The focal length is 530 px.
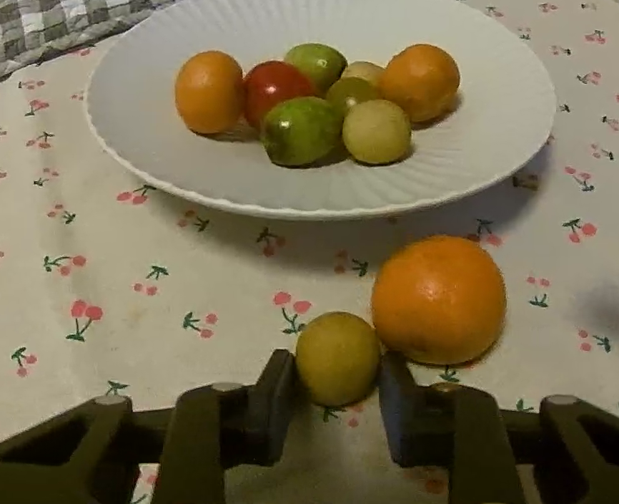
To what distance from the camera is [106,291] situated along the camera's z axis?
0.633 ft

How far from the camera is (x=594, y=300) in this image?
18.2 cm

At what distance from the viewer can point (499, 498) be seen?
0.065 meters

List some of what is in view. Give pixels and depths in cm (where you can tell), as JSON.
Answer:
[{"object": "loose orange", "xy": [439, 300], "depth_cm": 14.9}, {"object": "small yellow-green fruit", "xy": [337, 358], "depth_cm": 15.0}, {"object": "white ribbed plate", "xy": [174, 165]}]

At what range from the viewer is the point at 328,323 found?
0.157 meters

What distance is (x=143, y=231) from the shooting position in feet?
0.700

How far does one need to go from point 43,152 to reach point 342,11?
186 millimetres

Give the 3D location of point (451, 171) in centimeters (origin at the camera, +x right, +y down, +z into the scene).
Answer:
(5.3, -3.0, 19.4)

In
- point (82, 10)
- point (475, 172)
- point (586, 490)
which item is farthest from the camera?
point (82, 10)

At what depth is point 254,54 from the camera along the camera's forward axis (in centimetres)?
28.0

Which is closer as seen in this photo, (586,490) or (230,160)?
(586,490)

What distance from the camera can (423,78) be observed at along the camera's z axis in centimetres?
21.6

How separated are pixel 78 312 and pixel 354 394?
0.107 metres

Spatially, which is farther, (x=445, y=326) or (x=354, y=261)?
(x=354, y=261)

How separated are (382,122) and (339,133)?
0.063 feet

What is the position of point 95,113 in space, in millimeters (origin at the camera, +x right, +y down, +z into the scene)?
(-88, -56, 201)

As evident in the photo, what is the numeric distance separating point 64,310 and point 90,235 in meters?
0.038

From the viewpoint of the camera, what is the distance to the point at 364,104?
20.6 centimetres
